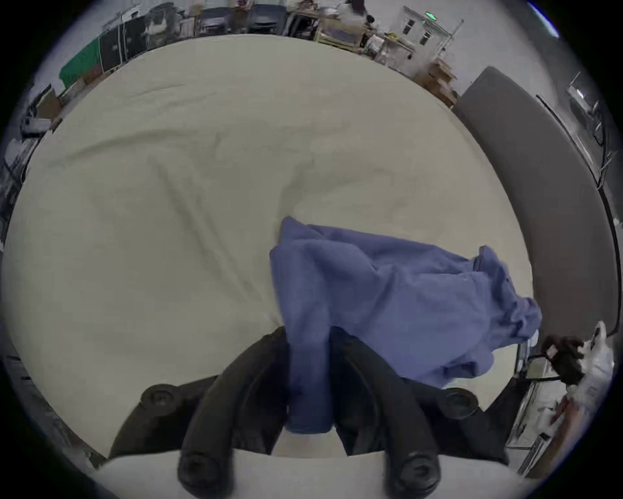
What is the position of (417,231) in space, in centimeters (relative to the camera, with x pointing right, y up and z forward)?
(13.9, 2.5, 21.8)

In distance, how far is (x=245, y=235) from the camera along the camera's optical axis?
6.05 inches

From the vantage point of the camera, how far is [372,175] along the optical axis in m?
0.227

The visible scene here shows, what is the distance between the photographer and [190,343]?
114 mm

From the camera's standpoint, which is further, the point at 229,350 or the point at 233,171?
the point at 233,171

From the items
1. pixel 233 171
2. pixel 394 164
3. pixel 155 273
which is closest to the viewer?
pixel 155 273

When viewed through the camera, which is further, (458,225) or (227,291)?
(458,225)

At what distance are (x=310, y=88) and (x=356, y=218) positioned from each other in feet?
1.003

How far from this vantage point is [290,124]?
0.220 m

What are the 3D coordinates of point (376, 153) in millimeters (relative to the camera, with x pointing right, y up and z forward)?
(100, 150, 249)

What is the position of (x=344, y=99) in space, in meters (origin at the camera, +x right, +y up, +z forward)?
(0.068, 0.310, 0.294)

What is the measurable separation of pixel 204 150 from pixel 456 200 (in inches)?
16.79

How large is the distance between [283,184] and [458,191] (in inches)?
14.58

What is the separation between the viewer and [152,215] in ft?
0.440

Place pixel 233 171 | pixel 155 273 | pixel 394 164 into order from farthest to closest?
pixel 394 164, pixel 233 171, pixel 155 273

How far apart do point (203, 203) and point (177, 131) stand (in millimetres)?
139

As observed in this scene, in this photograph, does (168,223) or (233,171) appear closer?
(168,223)

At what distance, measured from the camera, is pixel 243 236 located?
0.501 feet

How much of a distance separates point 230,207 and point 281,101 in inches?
8.68

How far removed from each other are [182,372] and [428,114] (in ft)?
2.808

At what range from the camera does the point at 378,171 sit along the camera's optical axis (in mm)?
234

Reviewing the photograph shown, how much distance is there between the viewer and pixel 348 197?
0.668 ft

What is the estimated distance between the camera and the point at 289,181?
18.6 cm
